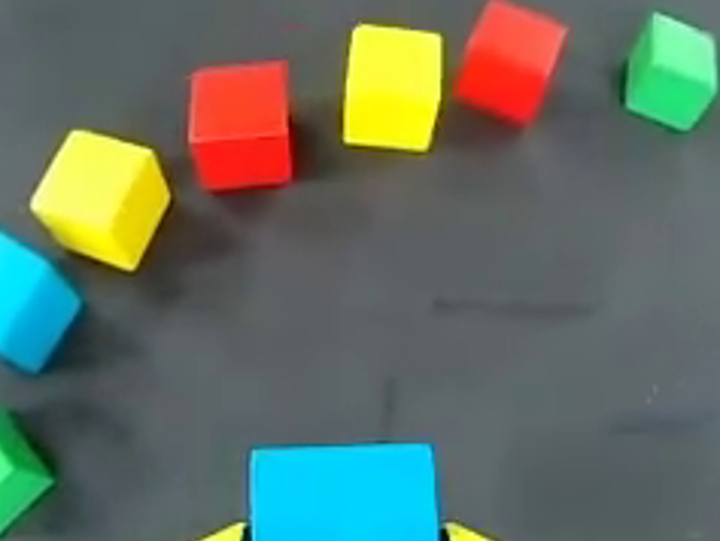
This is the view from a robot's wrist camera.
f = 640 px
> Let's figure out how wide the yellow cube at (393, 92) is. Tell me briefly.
Edge to edge, the yellow cube at (393, 92) spans 30 millimeters.
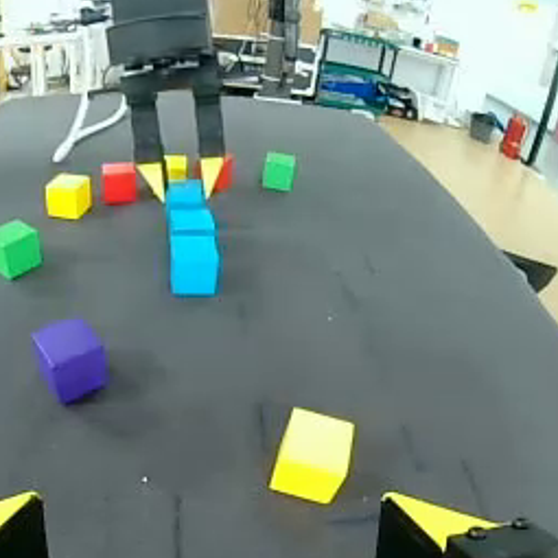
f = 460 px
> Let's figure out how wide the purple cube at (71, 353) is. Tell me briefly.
Edge to edge, the purple cube at (71, 353) spans 31 millimeters.
